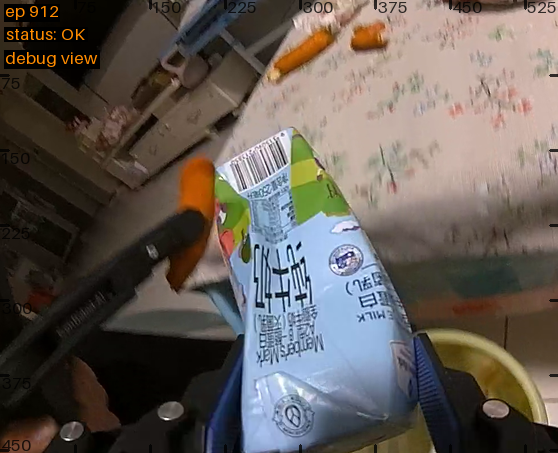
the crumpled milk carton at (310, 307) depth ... 10 centimetres.
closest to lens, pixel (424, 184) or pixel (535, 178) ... Pixel (535, 178).
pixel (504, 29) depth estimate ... 19 centimetres.
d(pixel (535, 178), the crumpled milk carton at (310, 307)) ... 12 centimetres.
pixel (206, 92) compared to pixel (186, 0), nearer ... Pixel (186, 0).
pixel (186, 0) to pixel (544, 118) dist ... 174 centimetres.
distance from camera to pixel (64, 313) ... 11 centimetres.
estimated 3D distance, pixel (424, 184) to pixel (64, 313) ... 17 centimetres.
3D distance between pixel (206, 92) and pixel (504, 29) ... 167 centimetres.
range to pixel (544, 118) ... 13 centimetres.
